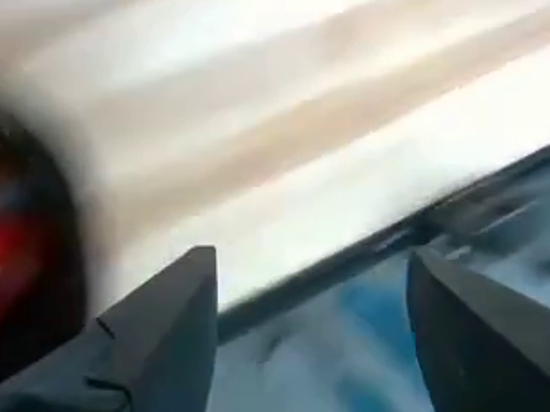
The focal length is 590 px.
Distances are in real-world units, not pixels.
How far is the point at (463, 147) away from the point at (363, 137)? The distance from the point at (463, 147) to the point at (363, 137) is 8.0cm.
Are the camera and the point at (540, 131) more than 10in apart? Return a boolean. True
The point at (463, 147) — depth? The camera is separated from the point at (463, 147) by 39.6cm.
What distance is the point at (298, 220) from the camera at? The depth of the point at (298, 220) is 35.7cm.
